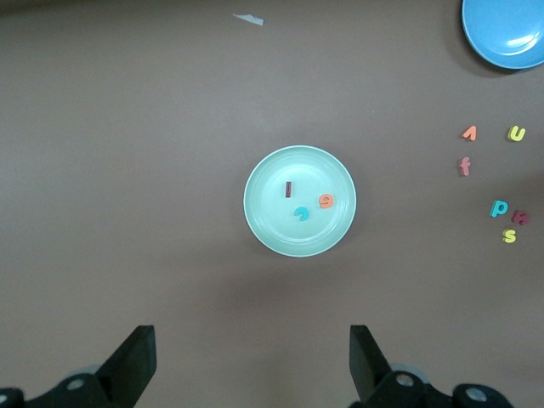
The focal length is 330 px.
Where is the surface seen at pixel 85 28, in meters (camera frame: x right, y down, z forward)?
(-0.328, -0.311, 0.565)

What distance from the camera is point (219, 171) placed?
59.7cm

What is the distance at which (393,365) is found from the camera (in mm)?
647

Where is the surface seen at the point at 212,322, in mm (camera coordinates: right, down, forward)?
(-119, 221, 632)

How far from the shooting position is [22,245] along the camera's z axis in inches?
24.08

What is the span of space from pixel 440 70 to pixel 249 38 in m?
0.34

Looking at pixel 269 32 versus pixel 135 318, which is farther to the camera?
pixel 135 318

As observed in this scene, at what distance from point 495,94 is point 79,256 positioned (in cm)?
81.7

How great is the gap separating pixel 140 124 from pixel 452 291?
2.164ft

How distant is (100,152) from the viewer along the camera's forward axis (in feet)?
1.94

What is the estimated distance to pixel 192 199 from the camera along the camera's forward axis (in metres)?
0.60

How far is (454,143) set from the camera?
593mm

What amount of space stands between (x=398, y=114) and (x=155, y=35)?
0.45 m

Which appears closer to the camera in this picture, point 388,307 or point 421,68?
point 421,68

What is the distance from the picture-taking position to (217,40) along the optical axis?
0.57 m

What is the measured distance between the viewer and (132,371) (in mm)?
125

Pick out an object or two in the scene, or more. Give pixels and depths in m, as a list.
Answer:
- green plate (272, 226): 0.602 m
